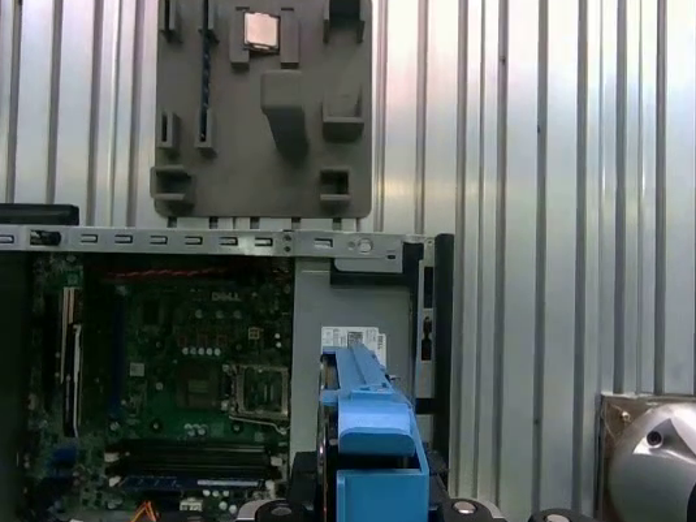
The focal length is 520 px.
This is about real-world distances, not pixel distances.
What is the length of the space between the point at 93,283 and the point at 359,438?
364 mm

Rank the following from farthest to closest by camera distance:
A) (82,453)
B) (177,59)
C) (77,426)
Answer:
(177,59) > (82,453) > (77,426)

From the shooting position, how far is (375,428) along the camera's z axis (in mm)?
121

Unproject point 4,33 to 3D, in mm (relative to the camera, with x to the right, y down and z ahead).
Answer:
(-338, -224, 498)

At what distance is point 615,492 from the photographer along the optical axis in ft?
1.576

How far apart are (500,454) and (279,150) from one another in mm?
363

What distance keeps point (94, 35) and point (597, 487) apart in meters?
0.663

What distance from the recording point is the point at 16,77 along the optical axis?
1.633 ft

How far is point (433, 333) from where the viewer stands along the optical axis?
33.0 cm

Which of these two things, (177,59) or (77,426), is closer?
(77,426)

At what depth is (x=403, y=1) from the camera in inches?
20.48

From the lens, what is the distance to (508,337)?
0.504m

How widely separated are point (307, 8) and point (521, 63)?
0.217 m

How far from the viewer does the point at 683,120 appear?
0.525 metres

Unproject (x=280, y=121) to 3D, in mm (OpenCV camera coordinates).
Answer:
(-52, -107, 398)

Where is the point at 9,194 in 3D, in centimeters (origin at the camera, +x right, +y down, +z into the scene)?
(-33.0, -6.5, 48.9)

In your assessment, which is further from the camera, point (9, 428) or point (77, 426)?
point (9, 428)

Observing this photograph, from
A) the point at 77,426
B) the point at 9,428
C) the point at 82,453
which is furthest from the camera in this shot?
the point at 82,453

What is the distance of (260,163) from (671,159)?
0.406m

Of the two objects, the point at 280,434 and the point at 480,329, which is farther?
the point at 480,329

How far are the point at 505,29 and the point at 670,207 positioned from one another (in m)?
0.241

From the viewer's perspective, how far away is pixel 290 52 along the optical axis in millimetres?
493

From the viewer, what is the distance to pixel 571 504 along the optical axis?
49.9 centimetres
